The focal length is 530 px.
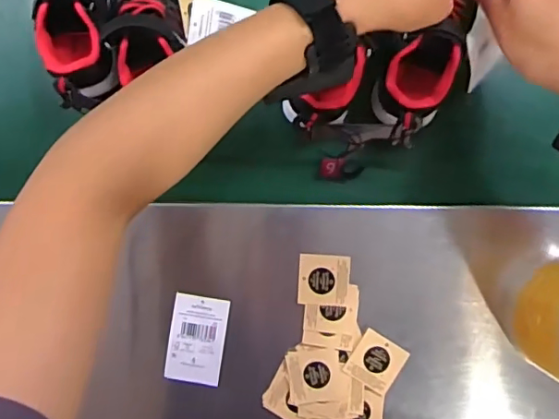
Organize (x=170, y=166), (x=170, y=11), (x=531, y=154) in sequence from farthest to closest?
(x=531, y=154)
(x=170, y=11)
(x=170, y=166)

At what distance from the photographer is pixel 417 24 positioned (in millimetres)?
351

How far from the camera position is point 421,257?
28.82 inches

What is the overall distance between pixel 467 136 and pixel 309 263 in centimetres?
18.9

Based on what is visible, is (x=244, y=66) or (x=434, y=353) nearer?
(x=244, y=66)

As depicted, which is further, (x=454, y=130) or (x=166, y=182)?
(x=454, y=130)

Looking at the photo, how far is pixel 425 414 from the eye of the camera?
691 mm

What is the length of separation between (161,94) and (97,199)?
0.07m

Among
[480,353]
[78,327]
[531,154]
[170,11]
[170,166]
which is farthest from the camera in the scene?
[480,353]

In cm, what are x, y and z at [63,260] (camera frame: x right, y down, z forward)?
(-10.4, 2.5, 24.9)

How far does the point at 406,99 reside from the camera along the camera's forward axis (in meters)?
0.43

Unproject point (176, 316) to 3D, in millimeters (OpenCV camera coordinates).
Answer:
(-92, 96, 472)

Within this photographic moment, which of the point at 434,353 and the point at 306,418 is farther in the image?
the point at 434,353

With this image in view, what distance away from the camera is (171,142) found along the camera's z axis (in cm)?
28.9

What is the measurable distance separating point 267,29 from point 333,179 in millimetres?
207

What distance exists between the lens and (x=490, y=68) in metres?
0.48

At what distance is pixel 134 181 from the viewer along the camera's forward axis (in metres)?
0.28

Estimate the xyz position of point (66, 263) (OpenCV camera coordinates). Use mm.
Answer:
(-103, 26, 249)

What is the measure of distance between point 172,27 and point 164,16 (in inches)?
0.44

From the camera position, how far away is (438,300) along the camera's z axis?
70.7cm

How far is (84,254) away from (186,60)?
12.6cm

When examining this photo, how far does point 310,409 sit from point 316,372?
33 mm

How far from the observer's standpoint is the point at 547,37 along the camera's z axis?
35.9cm
